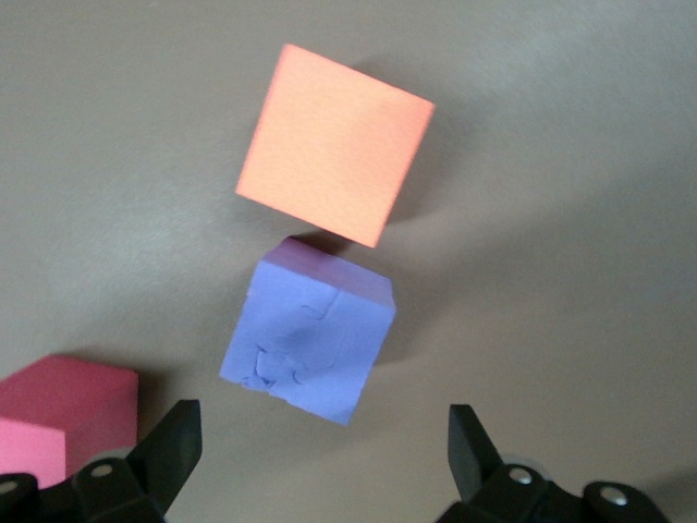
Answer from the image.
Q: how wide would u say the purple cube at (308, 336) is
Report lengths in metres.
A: 0.061
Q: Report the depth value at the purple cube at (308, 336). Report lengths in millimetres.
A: 181
